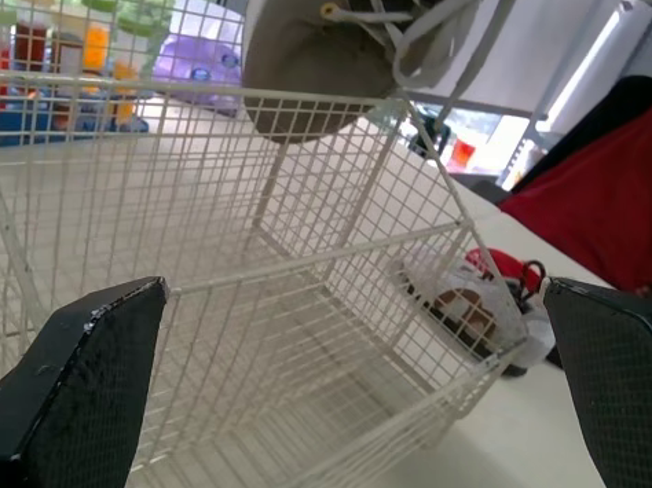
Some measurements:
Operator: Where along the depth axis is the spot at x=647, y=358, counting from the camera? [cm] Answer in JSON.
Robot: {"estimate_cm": 7.3}
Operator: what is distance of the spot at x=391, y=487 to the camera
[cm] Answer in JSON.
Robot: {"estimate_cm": 29.9}
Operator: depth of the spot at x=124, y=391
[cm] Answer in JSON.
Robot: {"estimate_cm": 7.7}
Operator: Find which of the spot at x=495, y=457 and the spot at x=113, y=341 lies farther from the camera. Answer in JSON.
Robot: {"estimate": "spot at x=495, y=457"}
